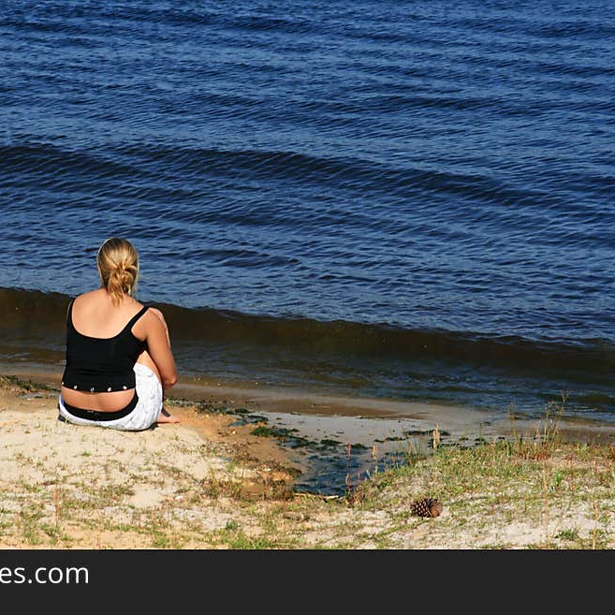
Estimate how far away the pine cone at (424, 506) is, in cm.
1270.3
